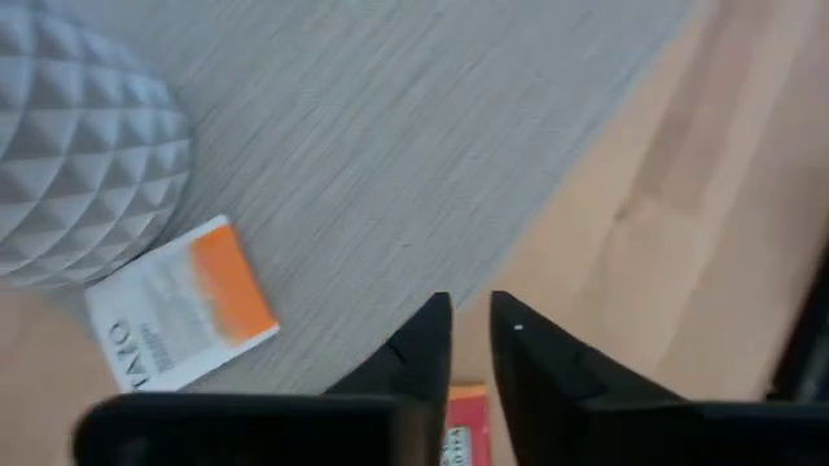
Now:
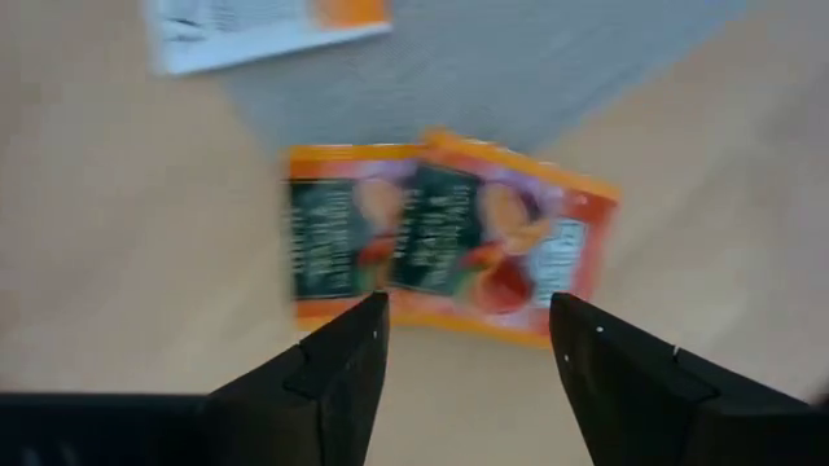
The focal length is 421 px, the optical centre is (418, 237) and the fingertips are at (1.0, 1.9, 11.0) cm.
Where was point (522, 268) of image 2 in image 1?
out of view
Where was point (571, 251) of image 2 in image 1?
[462, 454]
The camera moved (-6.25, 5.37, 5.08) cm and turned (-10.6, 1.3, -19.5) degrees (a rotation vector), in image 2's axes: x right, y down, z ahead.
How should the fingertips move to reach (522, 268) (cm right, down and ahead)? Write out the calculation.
In image 1: out of view, so can't triangulate
Depth ≈ 14.0 cm
Right of the camera = (x - centre x) · depth / focal length = (522 - 418) · 14.0 / 421 = 3.5 cm
Down from the camera = (y - centre y) · depth / focal length = (268 - 237) · 14.0 / 421 = 1.0 cm
From the fingertips = (right, down, depth) - fingertips = (3.5, 1.0, 14.0) - (1.0, 1.9, 11.0) = (2.5, -0.9, 3.0) cm
Between the fingers? no
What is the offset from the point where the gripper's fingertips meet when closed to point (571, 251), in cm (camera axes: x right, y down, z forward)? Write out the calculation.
In image 1: (462, 454)
Lens distortion: small
With the camera's turn undone = (462, 454) rotated by (10.6, -1.3, 19.5) degrees = (393, 365)
Shift in x = 393 - 571 = -178 px
Pixels from centre = 393 - 418 = -25 px
Depth = (focal length · move right - pixels from centre · move ahead) / shift = (421 · (-6.25) - (-25) · 5.08) / (-178) = (-2631.25 - (-127)) / (-178) = -2504.25 / (-178) = 14.1 cm
Right of the camera = (x - centre x) · depth / focal length = (571 - 418) · 14.1 / 421 = 5.1 cm
Down from the camera = (y - centre y) · depth / focal length = (251 - 237) · 14.1 / 421 = 0.5 cm
From the fingertips = (right, down, depth) - fingertips = (5.1, 0.5, 14.1) - (1.0, 1.9, 11.0) = (4.1, -1.4, 3.1) cm
Between the fingers? no
